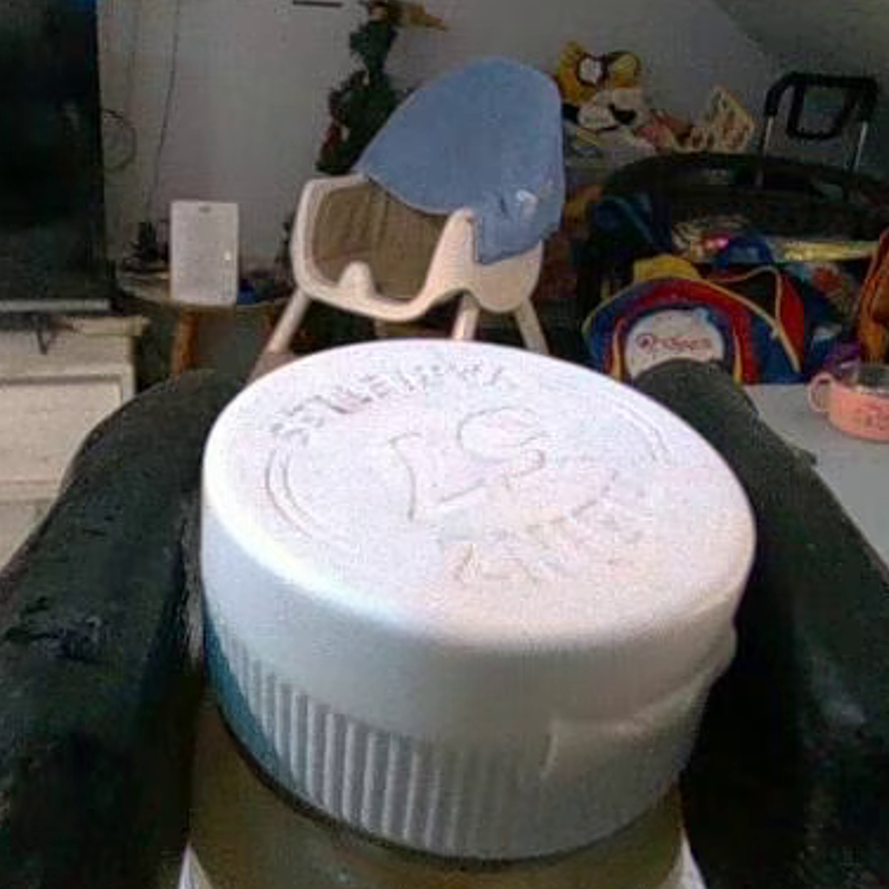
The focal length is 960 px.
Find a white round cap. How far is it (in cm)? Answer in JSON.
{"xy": [478, 556], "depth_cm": 5.8}
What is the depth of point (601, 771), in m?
0.059
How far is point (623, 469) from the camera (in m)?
0.066
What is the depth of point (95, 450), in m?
0.075
